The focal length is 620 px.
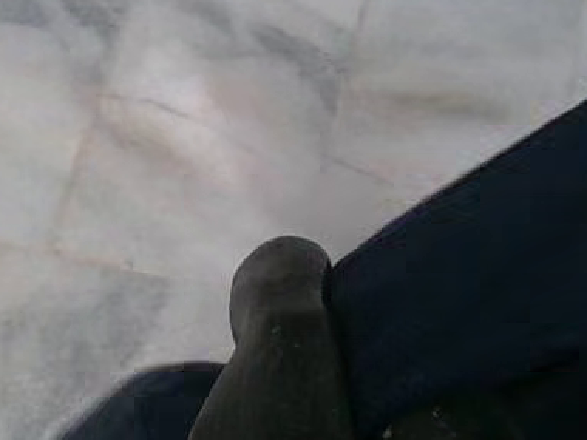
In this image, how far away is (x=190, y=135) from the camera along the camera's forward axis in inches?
28.73

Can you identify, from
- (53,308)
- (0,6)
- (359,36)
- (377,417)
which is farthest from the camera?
(359,36)

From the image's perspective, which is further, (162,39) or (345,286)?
(162,39)

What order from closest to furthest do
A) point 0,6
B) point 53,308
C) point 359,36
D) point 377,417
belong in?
point 377,417, point 53,308, point 0,6, point 359,36

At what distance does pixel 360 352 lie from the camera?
6.5cm

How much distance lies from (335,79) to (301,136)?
96 mm

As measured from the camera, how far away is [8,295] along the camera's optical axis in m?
0.626

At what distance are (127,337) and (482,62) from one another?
1.952 feet

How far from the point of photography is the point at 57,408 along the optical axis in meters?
0.604

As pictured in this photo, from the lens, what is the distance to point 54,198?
26.33 inches

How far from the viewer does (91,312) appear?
25.24 inches

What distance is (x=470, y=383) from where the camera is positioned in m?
0.064

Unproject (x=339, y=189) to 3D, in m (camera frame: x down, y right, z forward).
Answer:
(-0.036, 0.055, 0.757)

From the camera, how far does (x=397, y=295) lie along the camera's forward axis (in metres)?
0.067

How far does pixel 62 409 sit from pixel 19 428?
0.140 feet

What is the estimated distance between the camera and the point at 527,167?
6.9 cm

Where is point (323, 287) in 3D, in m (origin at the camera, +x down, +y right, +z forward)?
(0.008, 0.004, 0.073)

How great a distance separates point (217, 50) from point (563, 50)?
1.644 feet

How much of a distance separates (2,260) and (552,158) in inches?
25.87

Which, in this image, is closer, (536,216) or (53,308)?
(536,216)

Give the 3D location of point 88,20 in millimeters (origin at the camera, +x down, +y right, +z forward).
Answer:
(-235, -241, 742)

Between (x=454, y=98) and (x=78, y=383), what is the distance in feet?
1.924

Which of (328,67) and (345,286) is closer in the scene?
(345,286)
